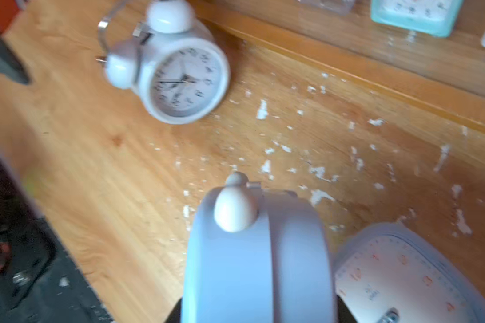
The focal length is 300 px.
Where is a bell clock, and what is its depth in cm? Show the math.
Position in the image: (174, 72)
Endpoints: (121, 89), (204, 26)
Apparent size = √((204 - 121)² + (89 - 26)²) = 104 px
Actual size ≈ 8.3 cm
Distance = focal length × actual size / apparent size = 300 × 8.3 / 104 = 23.9 cm
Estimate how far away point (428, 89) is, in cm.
22.0
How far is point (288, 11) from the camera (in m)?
0.307
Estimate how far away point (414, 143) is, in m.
0.233
